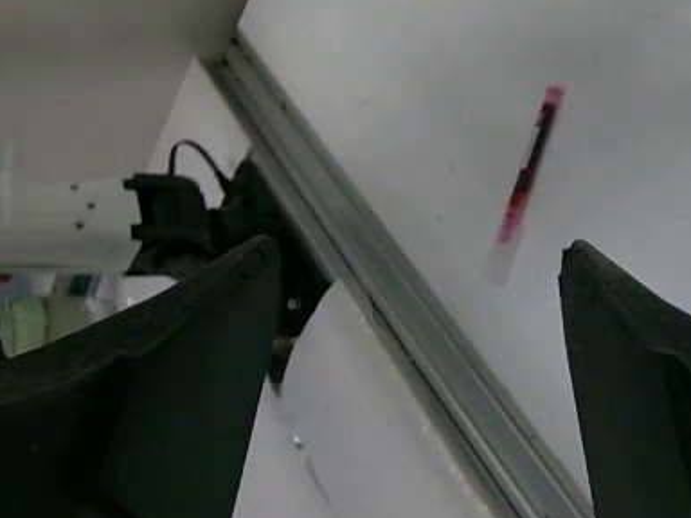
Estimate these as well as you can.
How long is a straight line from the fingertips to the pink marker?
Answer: The Euclidean distance from the gripper fingertips to the pink marker is 34.7 cm.
